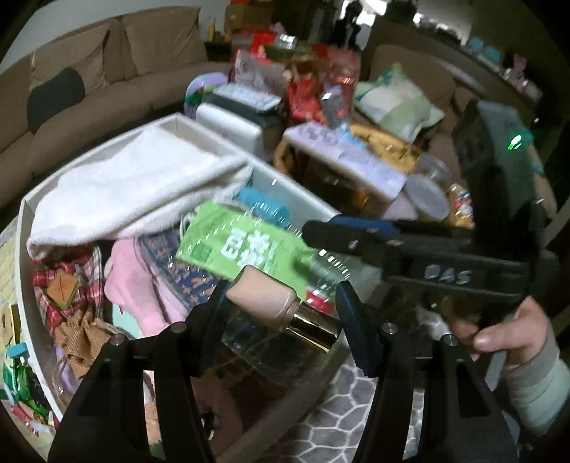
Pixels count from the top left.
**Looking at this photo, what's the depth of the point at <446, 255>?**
3.0 inches

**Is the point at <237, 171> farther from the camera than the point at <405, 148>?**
No

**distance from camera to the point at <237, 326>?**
5.6 inches

